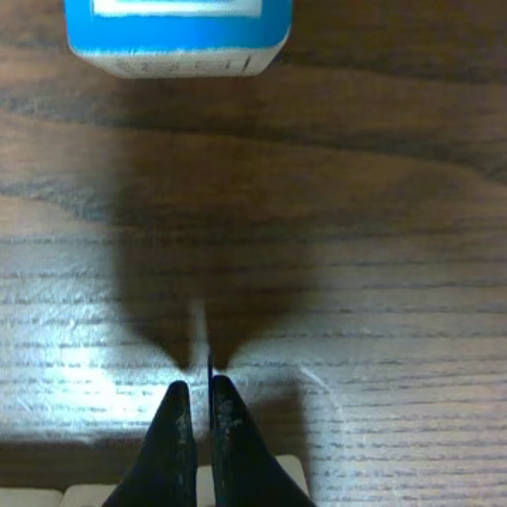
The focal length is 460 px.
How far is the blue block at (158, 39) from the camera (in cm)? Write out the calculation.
Physical size ≈ 2.9 cm
Edge pixels: (68, 39), (286, 39)
Size in pixels = 286 - 68 = 218 px
Depth = focal length * physical size / size in pixels = 460 * 2.9 / 218 = 6.1 cm
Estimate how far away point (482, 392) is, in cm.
10.4
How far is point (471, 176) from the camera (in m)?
0.092
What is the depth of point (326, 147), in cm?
9.3
